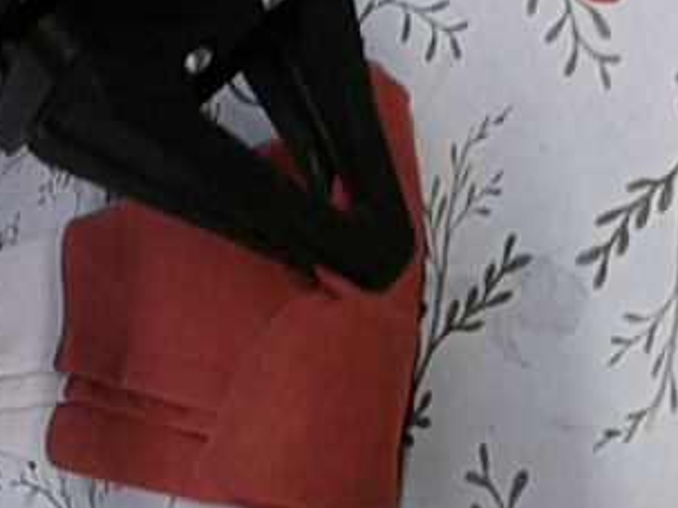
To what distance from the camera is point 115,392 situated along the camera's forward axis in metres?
0.22

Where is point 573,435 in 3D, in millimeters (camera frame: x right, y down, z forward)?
(46, 36, 143)

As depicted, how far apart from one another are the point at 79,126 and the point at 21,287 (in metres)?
0.18

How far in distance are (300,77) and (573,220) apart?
64 mm

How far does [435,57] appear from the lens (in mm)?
187

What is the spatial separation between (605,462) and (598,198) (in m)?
0.05

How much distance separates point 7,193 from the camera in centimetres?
32.0

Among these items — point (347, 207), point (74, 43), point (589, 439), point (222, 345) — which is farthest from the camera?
point (222, 345)

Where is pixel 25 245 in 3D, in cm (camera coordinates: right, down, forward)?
(-13.0, -0.4, 29.8)

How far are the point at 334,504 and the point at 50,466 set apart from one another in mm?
144

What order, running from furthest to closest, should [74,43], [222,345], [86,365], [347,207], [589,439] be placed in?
[86,365] → [222,345] → [347,207] → [589,439] → [74,43]

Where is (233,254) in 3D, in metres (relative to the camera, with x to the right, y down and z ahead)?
(-0.028, 0.000, 0.201)

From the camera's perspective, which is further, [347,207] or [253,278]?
[253,278]

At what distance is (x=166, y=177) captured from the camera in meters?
0.14

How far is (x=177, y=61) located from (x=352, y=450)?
3.38 inches

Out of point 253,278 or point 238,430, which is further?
point 253,278

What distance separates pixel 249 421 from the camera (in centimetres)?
15.7

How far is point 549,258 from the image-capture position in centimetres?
15.6

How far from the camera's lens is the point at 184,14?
0.410 feet

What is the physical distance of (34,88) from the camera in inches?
5.03

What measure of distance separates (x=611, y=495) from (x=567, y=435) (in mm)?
15

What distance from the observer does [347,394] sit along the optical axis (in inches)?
6.17

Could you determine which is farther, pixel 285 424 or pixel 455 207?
pixel 455 207
